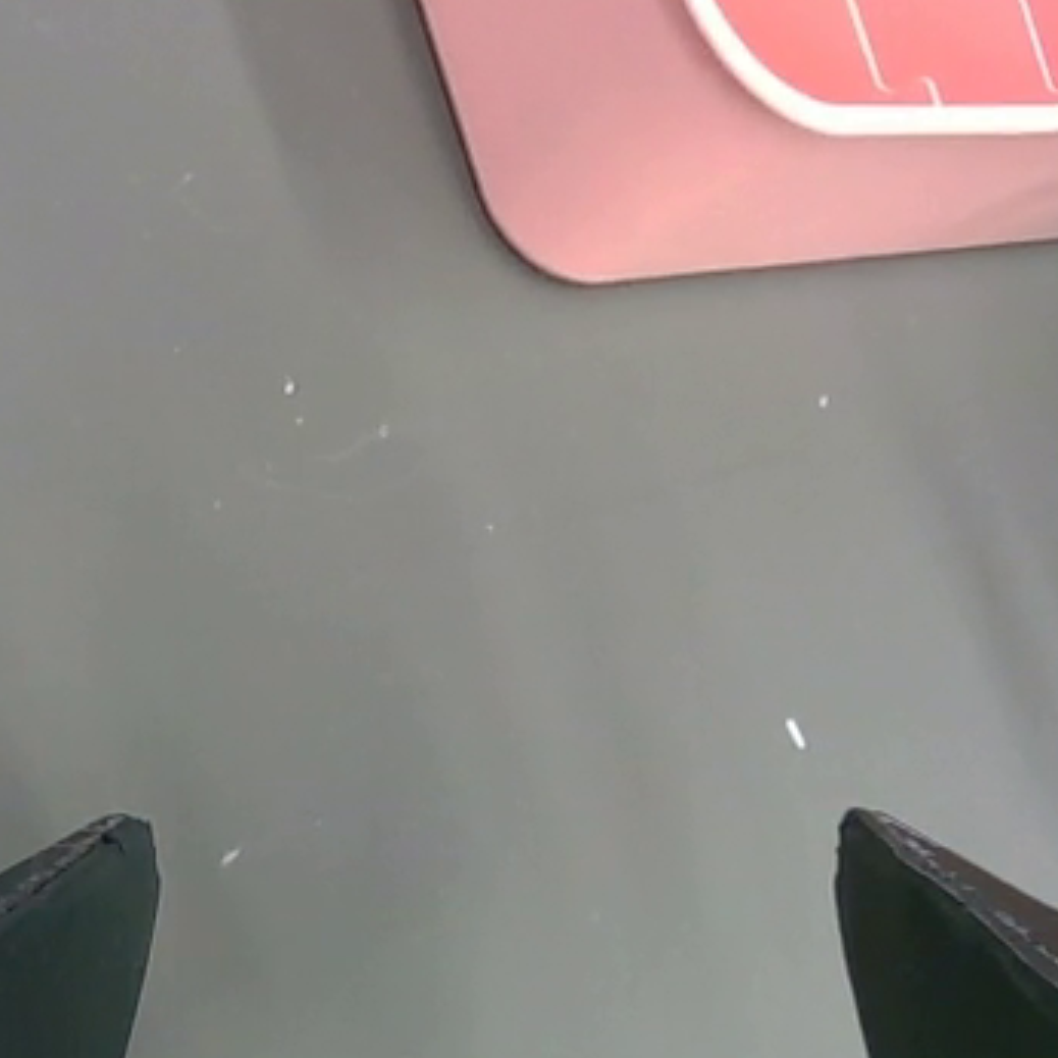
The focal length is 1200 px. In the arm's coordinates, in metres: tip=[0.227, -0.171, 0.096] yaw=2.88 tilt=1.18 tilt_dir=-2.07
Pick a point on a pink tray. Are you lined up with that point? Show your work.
Pink tray: at (674, 114)
Going straight down, the gripper lands at: (278, 891)
Offset right in the picture ≈ 0.043 m
Offset up in the picture ≈ 0.133 m
Picture right, in the arm's axes = (cos(yaw), sin(yaw)) = (cos(2.88), sin(2.88)) = (-0.966, 0.259)
Picture up, in the arm's axes = (-sin(yaw), cos(yaw)) = (-0.259, -0.966)
Move = offset right · picture right + offset up · picture up = 0.043 · (-0.966, 0.259) + 0.133 · (-0.259, -0.966) = (-0.076, -0.117) m
Target = tip + move = (0.227, -0.171) + (-0.076, -0.117) = (0.151, -0.288) m
Length of the move = √((-0.076)² + (-0.117)²) = 0.140 m
Lined up (within 0.02 m)? 0.140 ≥ 0.02, so no
